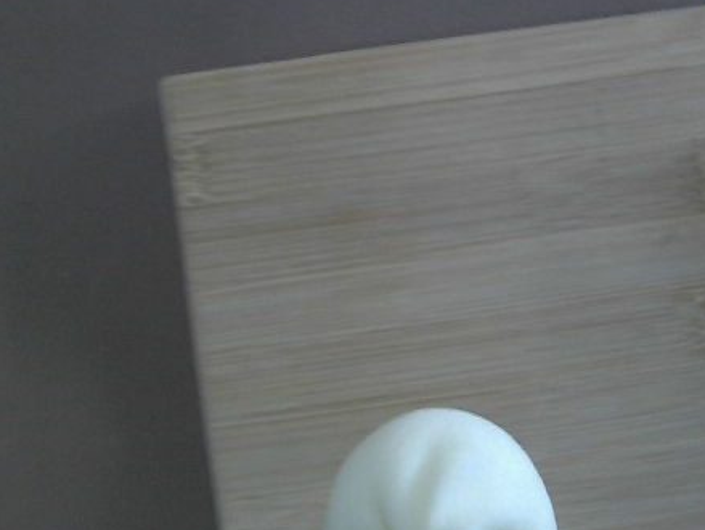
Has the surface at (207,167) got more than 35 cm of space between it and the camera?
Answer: no
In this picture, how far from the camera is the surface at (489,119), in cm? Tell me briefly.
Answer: The surface at (489,119) appears at a camera distance of 23.6 cm.
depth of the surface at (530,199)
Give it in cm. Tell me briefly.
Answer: The depth of the surface at (530,199) is 23.5 cm.
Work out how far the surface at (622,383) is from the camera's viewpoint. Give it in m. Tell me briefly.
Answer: The camera is separated from the surface at (622,383) by 0.235 m.
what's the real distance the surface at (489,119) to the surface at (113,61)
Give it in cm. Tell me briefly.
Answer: The distance separating the surface at (489,119) and the surface at (113,61) is roughly 12.5 cm.
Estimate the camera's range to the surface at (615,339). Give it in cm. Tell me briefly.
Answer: The surface at (615,339) sits 23.5 cm from the camera.
